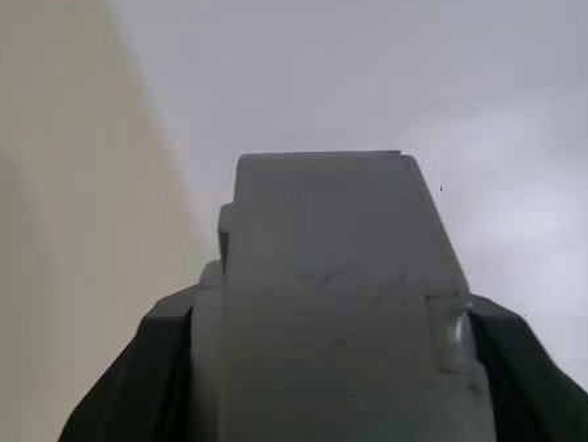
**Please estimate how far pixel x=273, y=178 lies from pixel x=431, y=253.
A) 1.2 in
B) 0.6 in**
A

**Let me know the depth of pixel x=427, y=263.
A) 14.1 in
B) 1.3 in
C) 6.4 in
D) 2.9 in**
D

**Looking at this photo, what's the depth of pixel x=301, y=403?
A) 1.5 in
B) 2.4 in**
B

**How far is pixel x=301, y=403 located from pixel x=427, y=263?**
1.1 in

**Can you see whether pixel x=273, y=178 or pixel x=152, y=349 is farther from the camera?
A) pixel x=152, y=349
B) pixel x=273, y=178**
B

